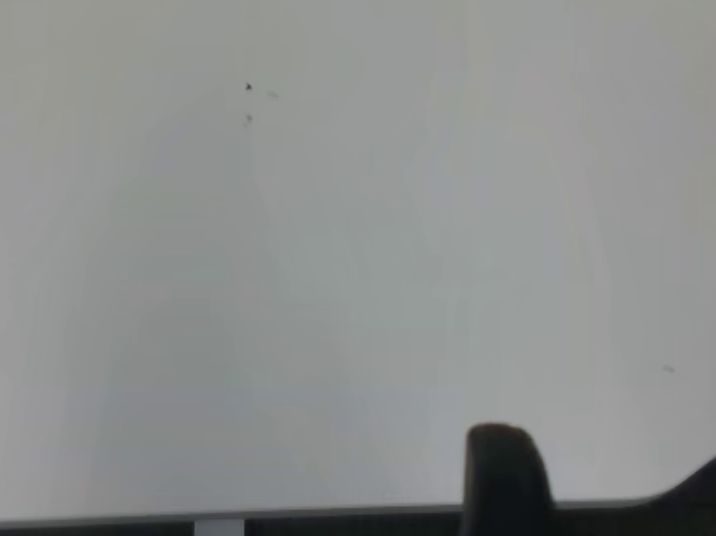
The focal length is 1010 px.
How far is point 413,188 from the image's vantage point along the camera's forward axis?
60.7 cm

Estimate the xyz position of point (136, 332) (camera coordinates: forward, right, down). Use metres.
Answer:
(0.579, -0.127, 0.037)

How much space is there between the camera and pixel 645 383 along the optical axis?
1.813 ft

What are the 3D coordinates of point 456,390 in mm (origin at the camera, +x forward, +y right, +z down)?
(557, 54, 67)

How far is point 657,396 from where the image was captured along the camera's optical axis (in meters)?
0.550

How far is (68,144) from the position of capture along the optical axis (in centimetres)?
63.1

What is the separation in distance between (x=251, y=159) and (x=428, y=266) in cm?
13.0

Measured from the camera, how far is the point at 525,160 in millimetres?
611

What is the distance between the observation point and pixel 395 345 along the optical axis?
569 millimetres

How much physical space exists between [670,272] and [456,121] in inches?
6.16

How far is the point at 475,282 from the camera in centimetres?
58.1

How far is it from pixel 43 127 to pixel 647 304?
0.382 metres

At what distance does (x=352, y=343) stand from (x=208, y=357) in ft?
0.268

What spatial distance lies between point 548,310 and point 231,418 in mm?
187

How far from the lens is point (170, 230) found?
60.4 centimetres

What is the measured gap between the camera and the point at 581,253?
585 millimetres

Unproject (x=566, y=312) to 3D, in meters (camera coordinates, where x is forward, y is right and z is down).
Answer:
(0.571, 0.117, 0.025)

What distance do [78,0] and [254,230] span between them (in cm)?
21.3
